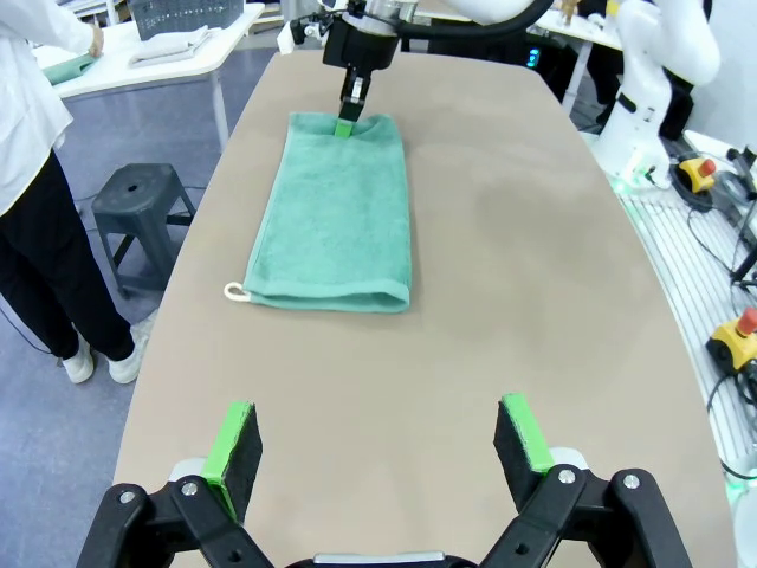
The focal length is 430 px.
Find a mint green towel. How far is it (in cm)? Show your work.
Pixel: (337, 213)
Edge pixels: (265, 210), (410, 215)
Apparent size = √((410 - 265)² + (215 - 210)²) = 145 px
Real size ≈ 17.4 cm
Depth = focal length × real size / apparent size = 430 × 17.4 / 145 = 51.6 cm
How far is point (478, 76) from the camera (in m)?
0.802
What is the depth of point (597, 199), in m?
0.574
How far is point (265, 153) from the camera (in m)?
0.589
